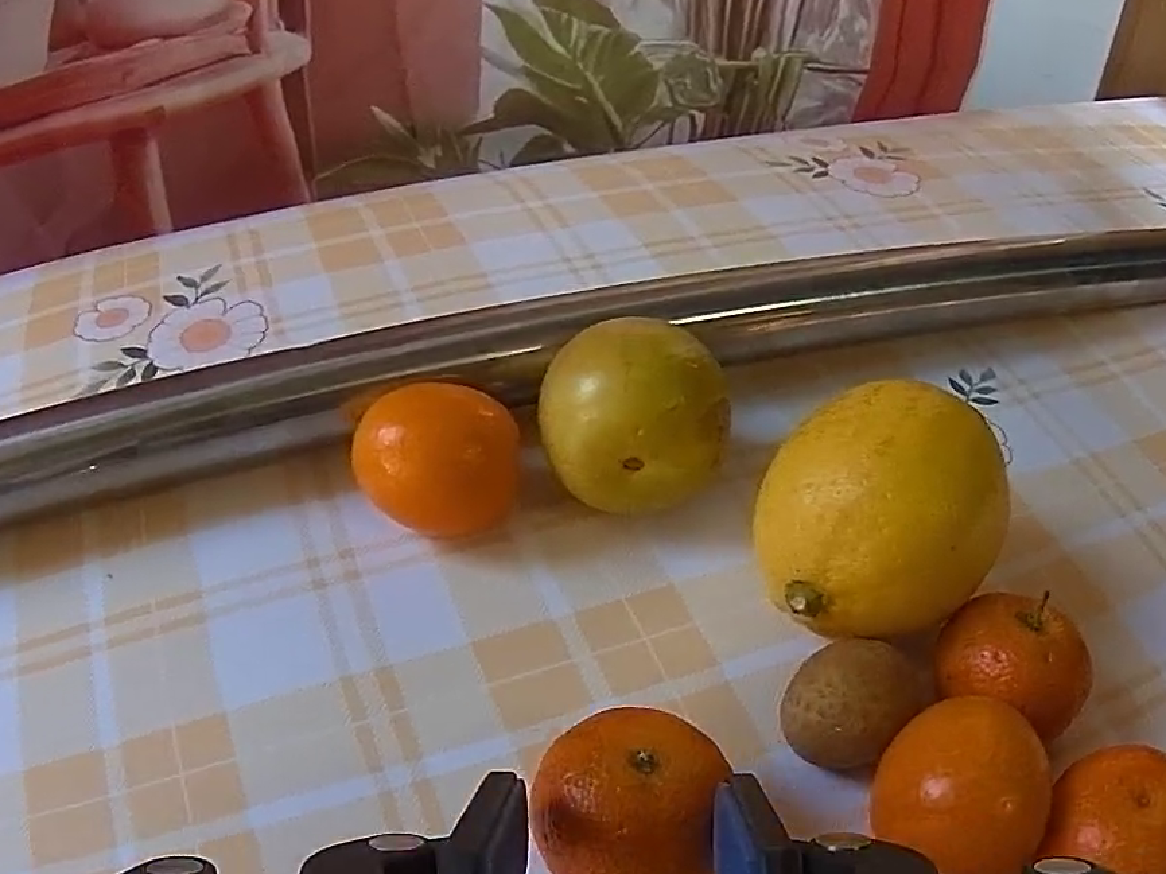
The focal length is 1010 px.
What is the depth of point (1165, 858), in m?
0.16
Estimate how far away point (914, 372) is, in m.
0.30
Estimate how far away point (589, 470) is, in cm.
22.9
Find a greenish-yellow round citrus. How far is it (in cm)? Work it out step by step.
Location: (634, 415)
Endpoints: (634, 318), (634, 516)
Size in pixels = 516 - 318 = 198 px
Real size ≈ 4.6 cm
Distance from the camera = focal length · real size / size in pixels = 1010 · 4.6 / 198 = 23.5 cm
